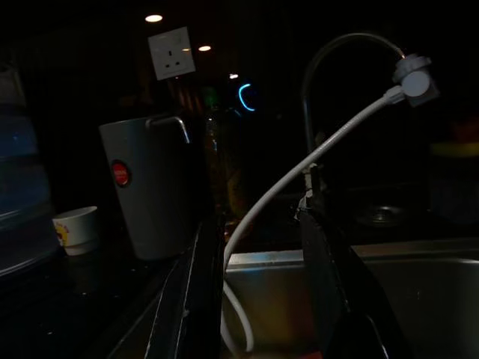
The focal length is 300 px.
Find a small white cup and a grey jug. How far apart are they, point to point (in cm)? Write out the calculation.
Small white cup: at (75, 228), depth ≈ 60.0 cm
Grey jug: at (150, 194), depth ≈ 50.2 cm
Difference across the image ≈ 19.6 cm
Depth difference = 60.0 - 50.2 = 9.8 cm
Distance = √(difference across the image² + depth difference²) = √(19.6² + 9.8²) = 21.9 cm
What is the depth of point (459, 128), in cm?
45.3
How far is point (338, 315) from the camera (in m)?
0.067
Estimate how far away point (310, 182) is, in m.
0.485
